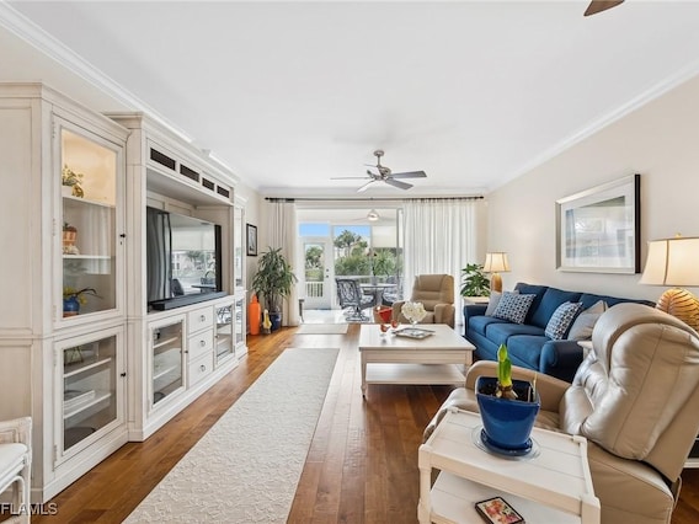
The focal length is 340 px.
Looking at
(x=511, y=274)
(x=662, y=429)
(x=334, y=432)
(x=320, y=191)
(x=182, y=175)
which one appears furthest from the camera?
(x=320, y=191)

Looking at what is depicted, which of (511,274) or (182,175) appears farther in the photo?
(511,274)

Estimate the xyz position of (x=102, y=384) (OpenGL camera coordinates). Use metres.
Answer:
(-1.60, -0.80, -2.33)

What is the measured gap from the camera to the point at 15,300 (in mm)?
1826

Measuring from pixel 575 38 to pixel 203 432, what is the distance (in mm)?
3607

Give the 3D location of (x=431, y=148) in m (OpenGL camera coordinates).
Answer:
(0.99, 1.37, -4.08)

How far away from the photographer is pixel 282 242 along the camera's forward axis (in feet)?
21.2

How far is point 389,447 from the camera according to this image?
227 centimetres

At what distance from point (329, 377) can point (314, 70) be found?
282cm

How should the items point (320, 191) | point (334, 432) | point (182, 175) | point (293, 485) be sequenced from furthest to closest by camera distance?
1. point (320, 191)
2. point (182, 175)
3. point (334, 432)
4. point (293, 485)

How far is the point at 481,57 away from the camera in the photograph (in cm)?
225

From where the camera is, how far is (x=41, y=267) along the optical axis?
1.83m

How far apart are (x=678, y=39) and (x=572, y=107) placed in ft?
3.10

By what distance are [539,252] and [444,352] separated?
2.44 meters

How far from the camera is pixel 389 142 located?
12.7 ft

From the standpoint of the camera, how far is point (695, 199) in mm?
2294

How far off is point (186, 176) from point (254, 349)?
264cm

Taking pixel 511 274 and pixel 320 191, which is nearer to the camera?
pixel 511 274

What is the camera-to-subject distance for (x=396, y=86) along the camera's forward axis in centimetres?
265

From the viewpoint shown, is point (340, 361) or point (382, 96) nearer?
point (382, 96)

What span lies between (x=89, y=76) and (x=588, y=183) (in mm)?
4419

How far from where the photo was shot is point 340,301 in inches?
315

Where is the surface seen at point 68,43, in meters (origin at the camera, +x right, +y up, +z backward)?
(-1.73, 1.35, -2.22)
